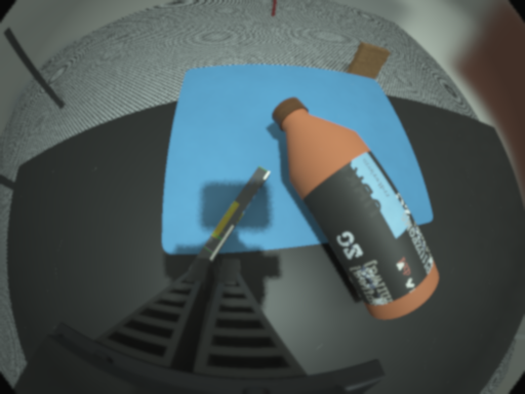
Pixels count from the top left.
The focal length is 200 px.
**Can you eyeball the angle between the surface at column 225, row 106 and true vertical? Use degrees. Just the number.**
90

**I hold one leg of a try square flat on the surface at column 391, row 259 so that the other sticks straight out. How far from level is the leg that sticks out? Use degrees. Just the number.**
59

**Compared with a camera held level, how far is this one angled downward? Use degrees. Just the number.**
71

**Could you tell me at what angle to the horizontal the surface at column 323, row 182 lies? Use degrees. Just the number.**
52

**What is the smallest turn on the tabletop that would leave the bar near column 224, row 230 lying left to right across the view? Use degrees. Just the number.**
59

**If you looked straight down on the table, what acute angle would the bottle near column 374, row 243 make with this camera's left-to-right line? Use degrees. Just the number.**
60

